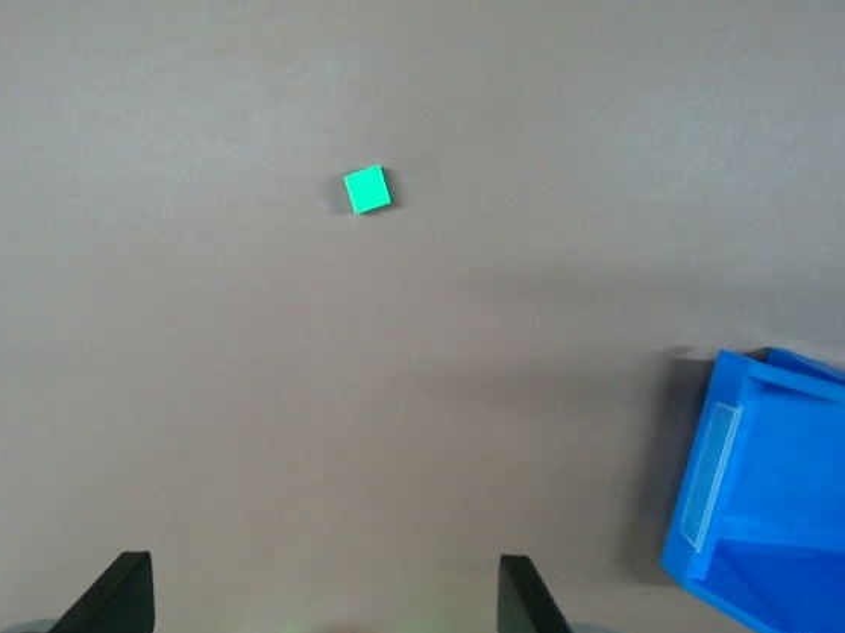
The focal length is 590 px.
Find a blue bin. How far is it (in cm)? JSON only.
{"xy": [756, 542], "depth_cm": 63.9}
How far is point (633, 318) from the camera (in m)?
0.59
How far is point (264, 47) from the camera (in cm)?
54.3
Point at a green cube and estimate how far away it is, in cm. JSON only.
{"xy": [367, 190], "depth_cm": 54.7}
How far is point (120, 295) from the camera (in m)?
0.62
